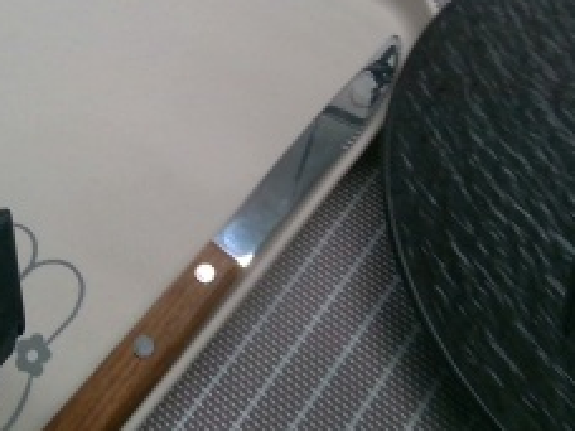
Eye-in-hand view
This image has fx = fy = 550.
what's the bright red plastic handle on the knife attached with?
the handle is actually brown wood, and it has round metal rivets in it.
closer one? pixel (356, 402) / pixel (238, 134)
Pixel (356, 402).
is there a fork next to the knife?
no, no fork in view
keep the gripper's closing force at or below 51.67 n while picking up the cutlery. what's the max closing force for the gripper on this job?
the closing force is capped at 51.67 n.
If you stretched a string from the striped placemat seen at (311, 396) straight to pixel (29, 175), how long would it be? Round it.
Around 12 cm.
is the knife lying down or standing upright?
lying
How far is the striped placemat seen at (311, 396) from me, looking through this camera? Round it.
Around 16 cm.
